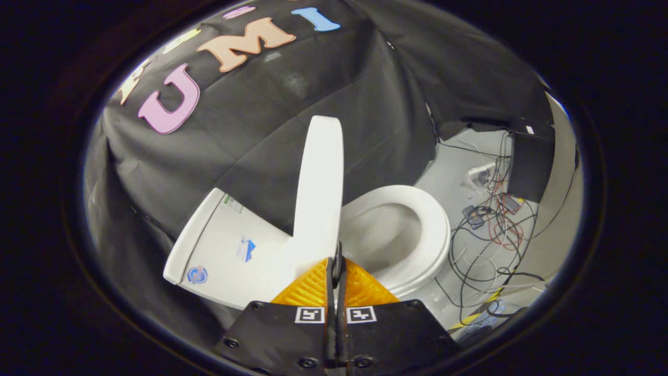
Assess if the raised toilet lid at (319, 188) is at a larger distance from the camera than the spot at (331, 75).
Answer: no
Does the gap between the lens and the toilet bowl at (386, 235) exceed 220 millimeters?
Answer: yes
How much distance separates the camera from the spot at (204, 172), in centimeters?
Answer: Maybe 50.6 centimeters.
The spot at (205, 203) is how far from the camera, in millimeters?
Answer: Looks like 342 millimeters.
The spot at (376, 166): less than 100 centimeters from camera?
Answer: yes
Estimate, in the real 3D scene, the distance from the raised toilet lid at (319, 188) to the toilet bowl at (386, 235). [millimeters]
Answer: 381 millimeters or so.
